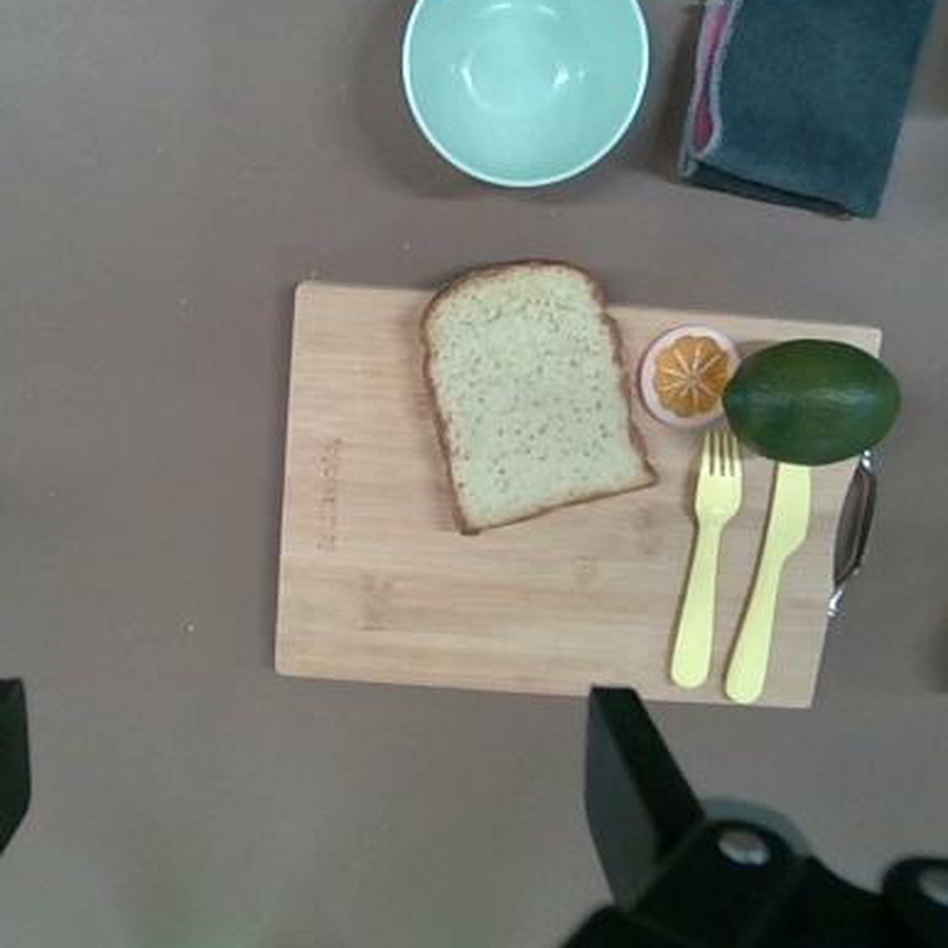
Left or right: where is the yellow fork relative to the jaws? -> right
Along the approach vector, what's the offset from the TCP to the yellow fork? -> 14.9 in
